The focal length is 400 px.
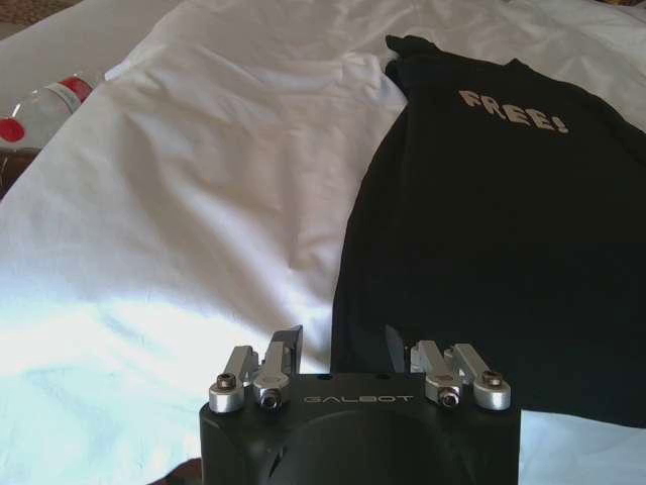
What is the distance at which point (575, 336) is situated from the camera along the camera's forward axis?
304 millimetres

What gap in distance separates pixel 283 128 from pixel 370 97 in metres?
0.149

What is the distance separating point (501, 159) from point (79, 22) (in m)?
1.146

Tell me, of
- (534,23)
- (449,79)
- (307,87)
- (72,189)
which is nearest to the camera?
(72,189)

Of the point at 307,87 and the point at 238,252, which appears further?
the point at 307,87

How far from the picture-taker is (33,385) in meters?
0.231

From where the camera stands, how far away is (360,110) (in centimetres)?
47.9

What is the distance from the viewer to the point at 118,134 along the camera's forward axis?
1.012 feet

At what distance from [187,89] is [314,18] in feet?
1.641

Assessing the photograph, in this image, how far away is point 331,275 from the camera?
301mm

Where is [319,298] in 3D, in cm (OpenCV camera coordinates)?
(-0.4, 3.7, 28.8)

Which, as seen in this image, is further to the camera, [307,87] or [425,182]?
[307,87]

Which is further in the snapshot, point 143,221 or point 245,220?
point 245,220

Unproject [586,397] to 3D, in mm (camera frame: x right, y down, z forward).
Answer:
(191, 109, 287)

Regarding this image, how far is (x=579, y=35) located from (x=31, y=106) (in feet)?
4.296

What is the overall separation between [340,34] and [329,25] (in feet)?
0.139

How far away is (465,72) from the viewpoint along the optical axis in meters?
0.587

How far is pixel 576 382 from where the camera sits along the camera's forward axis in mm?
289

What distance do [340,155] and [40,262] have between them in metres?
0.267

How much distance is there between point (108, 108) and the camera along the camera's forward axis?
327 millimetres

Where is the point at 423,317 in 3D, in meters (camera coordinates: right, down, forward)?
(0.071, 0.050, 0.284)

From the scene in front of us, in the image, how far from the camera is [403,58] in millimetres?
575

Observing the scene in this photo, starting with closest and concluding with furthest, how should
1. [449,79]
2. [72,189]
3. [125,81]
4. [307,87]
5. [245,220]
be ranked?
[72,189] < [245,220] < [125,81] < [307,87] < [449,79]
